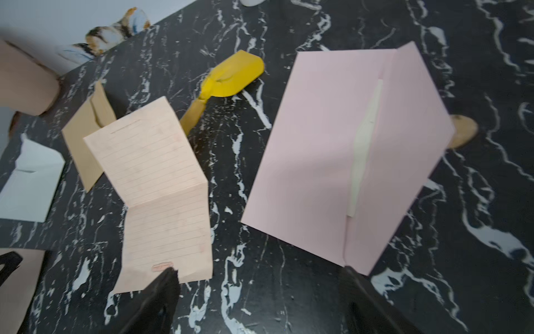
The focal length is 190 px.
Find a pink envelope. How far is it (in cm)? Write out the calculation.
Position in the image: (331, 150)
Edges: (320, 257), (391, 49)
Span in pixels = sqrt((391 - 320)^2 + (257 - 49)^2) = 220 px
Real span: about 22.2 cm
Distance from the camera = focal length * real span / span in pixels = 190 * 22.2 / 220 = 19.2 cm
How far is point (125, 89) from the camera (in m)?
0.386
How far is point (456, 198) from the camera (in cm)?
15.2
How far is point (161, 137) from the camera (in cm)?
22.8
